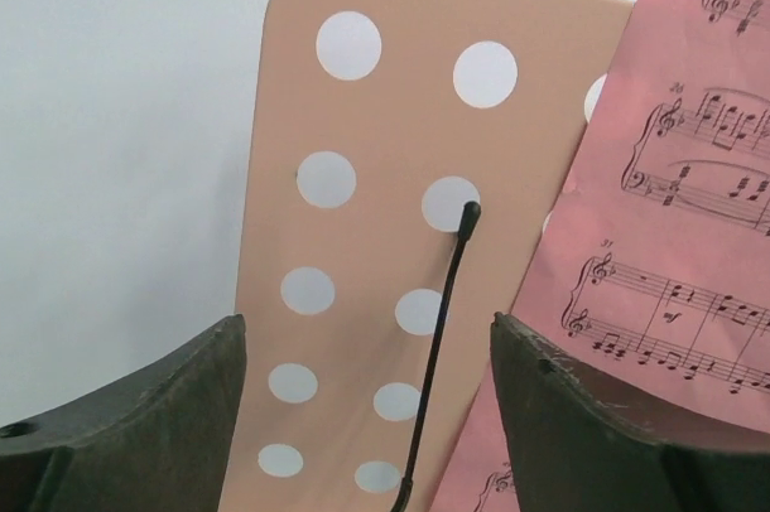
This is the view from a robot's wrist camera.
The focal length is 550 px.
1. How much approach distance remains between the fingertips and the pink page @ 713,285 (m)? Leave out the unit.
0.039
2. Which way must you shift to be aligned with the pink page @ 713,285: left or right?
right
